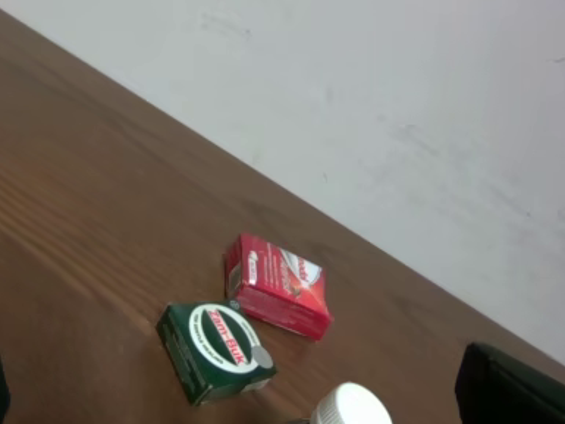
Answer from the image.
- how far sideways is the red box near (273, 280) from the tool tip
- 41 mm right
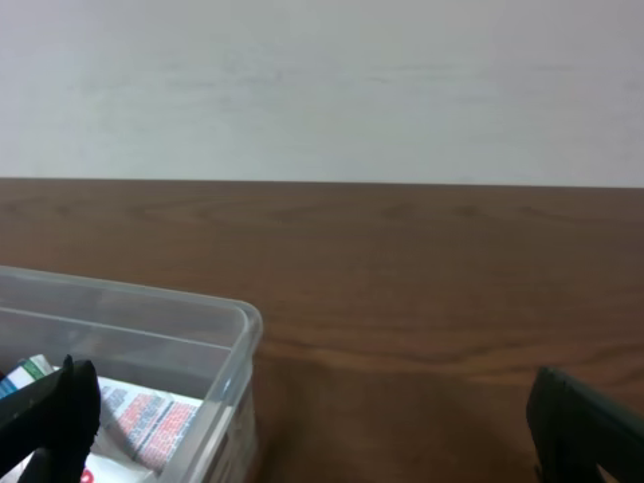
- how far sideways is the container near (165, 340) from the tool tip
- 89 mm left
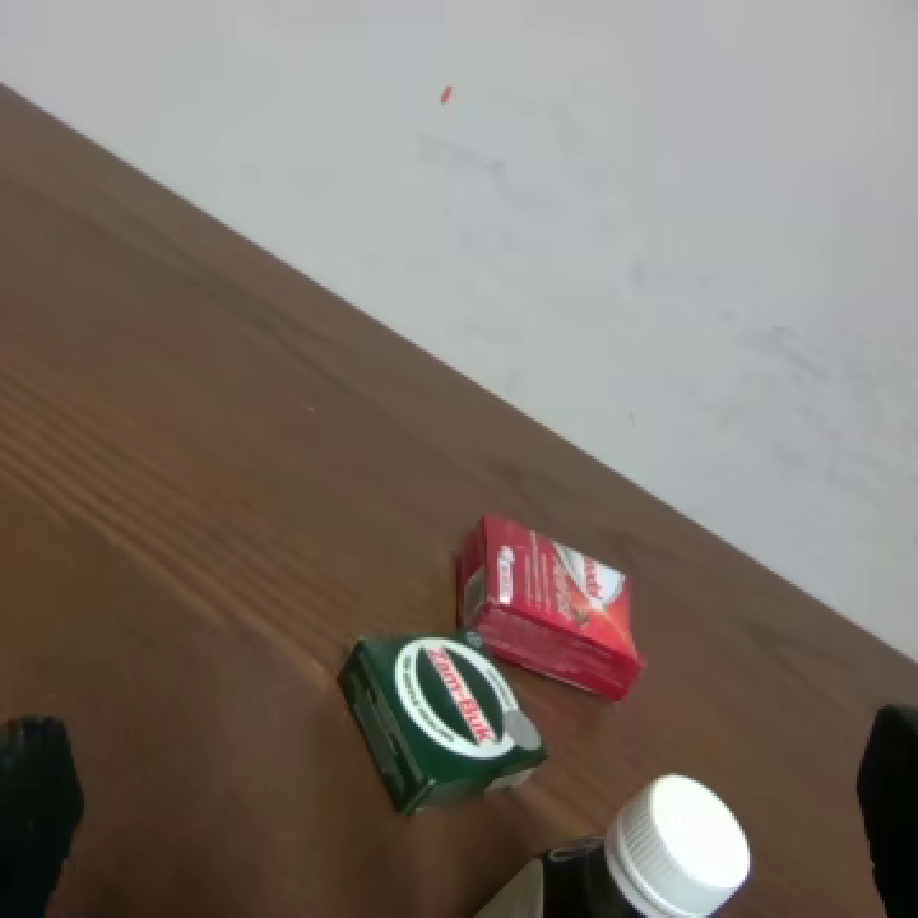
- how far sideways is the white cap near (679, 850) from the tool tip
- 53 mm right
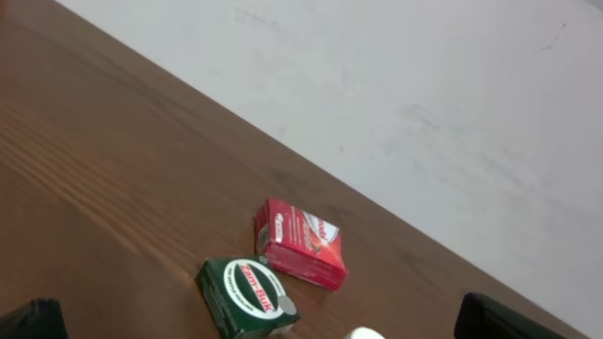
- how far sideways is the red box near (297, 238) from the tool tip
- 41 mm right
